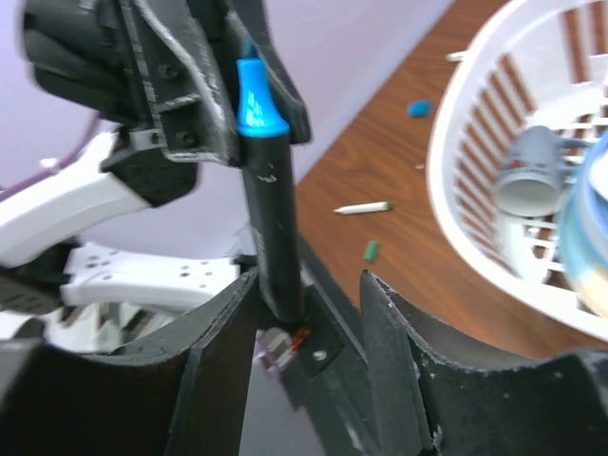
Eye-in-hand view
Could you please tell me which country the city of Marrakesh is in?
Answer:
Morocco
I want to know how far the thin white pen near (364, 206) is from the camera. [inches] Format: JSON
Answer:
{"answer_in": 23.9}
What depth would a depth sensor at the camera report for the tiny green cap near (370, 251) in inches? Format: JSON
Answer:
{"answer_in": 22.1}
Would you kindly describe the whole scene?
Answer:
A black robotic gripper is seen close up, with another robot arm holding a dark object with a blue tip. Behind them is a brown wooden surface with a few small items scattered on it. On the right is a white slatted basket with a grey cup and something blue inside.
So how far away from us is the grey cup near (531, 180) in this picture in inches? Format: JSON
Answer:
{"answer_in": 14.9}
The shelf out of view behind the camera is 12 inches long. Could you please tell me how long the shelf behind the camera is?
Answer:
The shelf behind the camera is 12 inches long.
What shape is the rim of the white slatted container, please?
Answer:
Curved and rounded
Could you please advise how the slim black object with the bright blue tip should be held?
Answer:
Gently but firmly around its body
